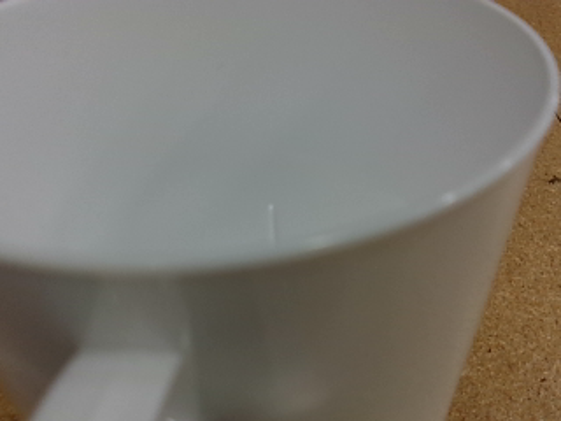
**Question:** Depth reading at the spot at column 537, row 288? Roughly is fine.
**Answer:** It's roughly 251 mm from the lens.

**Question:** Could you figure out which of the spot at column 504, row 365 and the spot at column 537, row 172 is farther away?
**Answer:** Looks like the spot at column 537, row 172.

**Question:** how far between the spot at column 481, row 395 and the spot at column 537, row 288
Roughly is fine.
**Answer:** Close to 66 mm.

